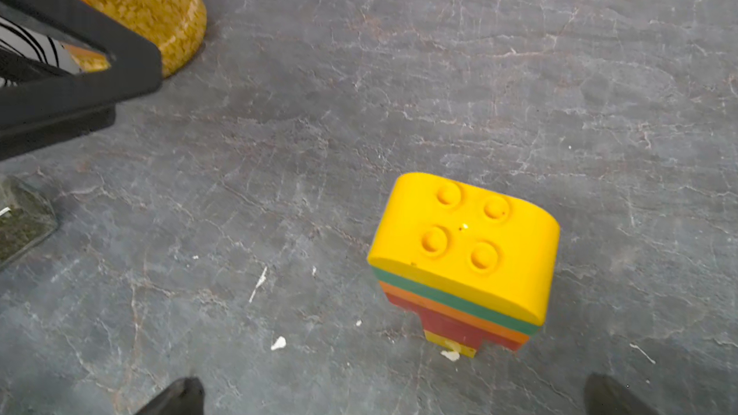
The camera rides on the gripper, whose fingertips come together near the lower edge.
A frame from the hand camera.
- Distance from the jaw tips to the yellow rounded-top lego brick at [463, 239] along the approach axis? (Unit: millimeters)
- Around 42mm.
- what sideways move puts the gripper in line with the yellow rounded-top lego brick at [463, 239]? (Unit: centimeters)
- 2cm to the right.
